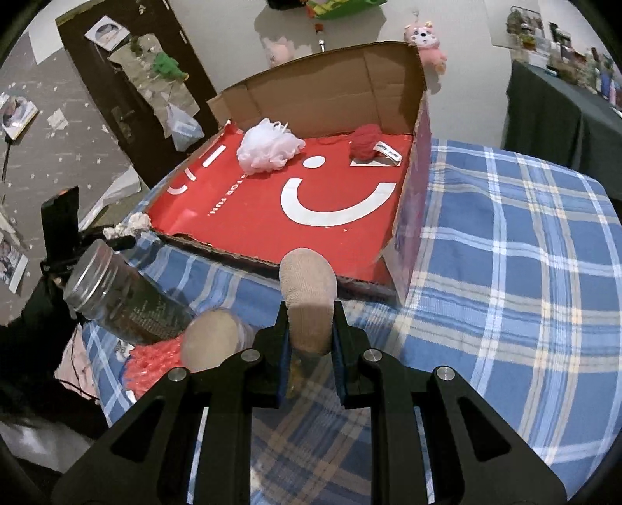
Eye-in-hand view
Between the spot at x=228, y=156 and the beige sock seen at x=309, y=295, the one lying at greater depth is the spot at x=228, y=156.
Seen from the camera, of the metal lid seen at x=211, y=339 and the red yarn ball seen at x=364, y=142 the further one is the red yarn ball.
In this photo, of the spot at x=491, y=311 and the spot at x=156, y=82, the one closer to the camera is the spot at x=491, y=311.
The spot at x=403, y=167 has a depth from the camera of twenty-five centimetres.
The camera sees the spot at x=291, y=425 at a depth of thirteen centimetres.
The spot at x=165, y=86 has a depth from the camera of one hundred four centimetres.
